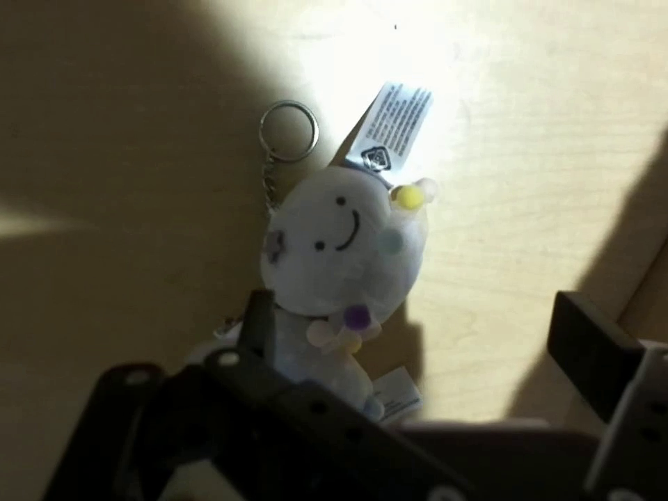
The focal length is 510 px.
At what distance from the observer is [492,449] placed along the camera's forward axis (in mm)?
91

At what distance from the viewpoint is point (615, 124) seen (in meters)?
0.268

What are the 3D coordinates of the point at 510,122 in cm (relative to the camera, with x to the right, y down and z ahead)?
(8.8, -6.4, 25.9)

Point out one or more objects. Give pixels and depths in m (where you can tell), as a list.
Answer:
- smiling toy (339, 247): 0.196 m
- key ring (312, 119)

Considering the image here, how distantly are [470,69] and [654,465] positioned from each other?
212 mm

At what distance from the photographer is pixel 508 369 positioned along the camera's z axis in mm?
279

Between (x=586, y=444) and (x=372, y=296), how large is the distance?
112mm

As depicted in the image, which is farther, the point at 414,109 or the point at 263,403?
the point at 414,109

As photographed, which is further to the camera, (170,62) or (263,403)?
(170,62)

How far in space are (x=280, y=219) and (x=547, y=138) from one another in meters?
0.149

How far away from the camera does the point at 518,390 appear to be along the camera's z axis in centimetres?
28.2

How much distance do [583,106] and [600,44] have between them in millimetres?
31

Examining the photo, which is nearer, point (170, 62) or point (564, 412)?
point (170, 62)

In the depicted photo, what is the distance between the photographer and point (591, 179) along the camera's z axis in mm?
271

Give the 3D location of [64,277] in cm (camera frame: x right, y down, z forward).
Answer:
(-12.6, 1.3, 23.4)

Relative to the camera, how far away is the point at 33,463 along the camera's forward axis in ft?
0.801

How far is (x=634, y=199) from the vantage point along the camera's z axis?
277 mm

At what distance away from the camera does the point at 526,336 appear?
0.278 m
